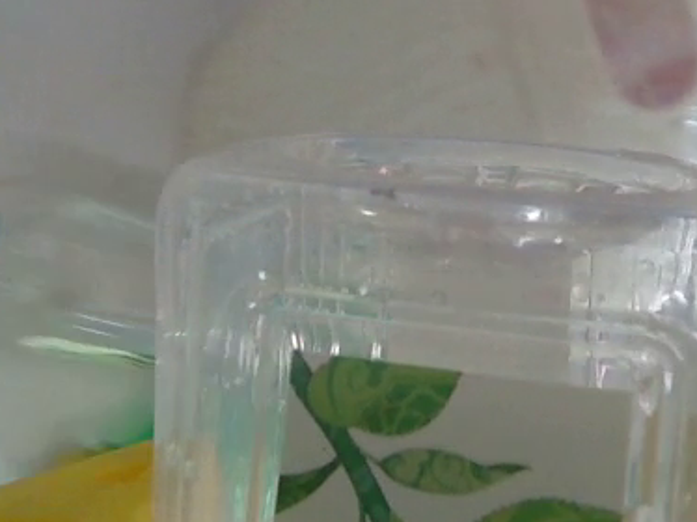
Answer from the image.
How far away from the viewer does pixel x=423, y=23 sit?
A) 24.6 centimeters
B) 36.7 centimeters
A)
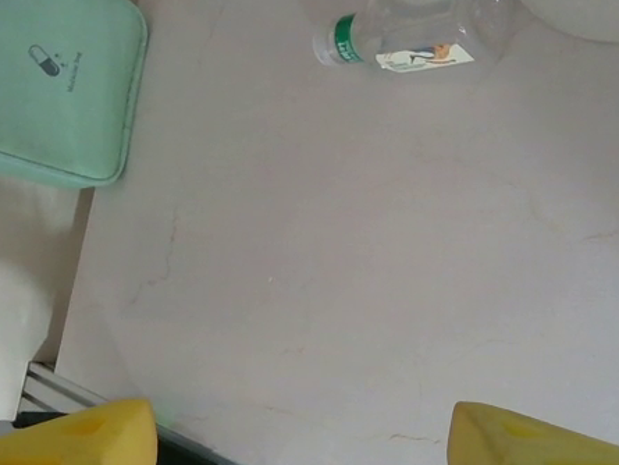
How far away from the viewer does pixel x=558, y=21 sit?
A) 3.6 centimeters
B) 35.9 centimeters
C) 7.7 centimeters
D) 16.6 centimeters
B)
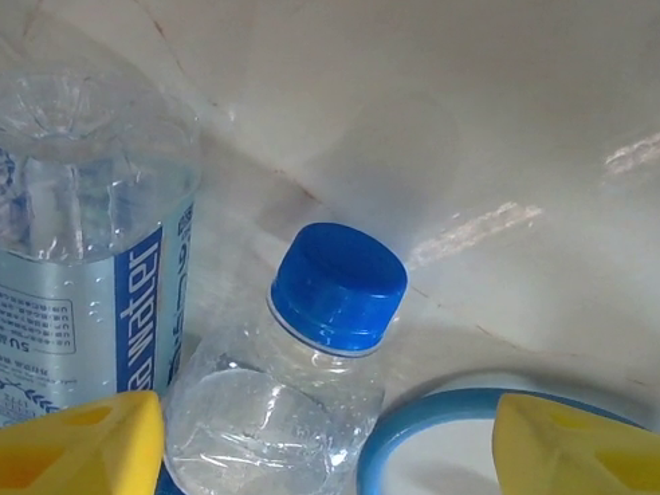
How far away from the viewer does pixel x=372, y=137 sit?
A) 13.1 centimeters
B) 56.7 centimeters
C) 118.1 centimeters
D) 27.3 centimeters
A)
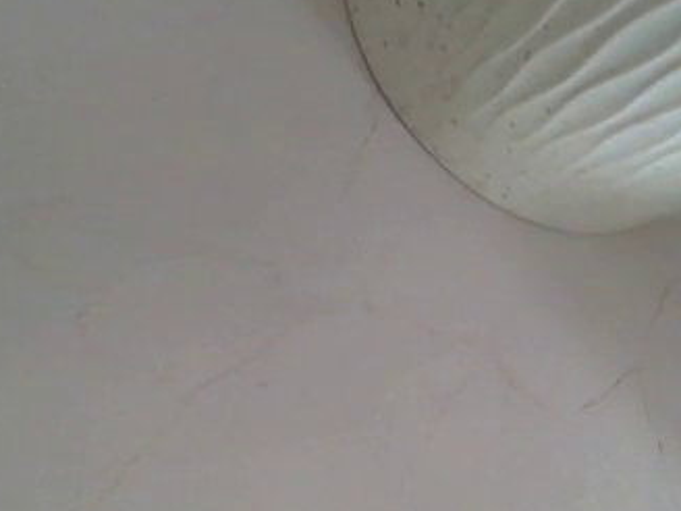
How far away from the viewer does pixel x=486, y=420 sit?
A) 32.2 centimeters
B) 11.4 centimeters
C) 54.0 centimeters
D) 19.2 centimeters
A)
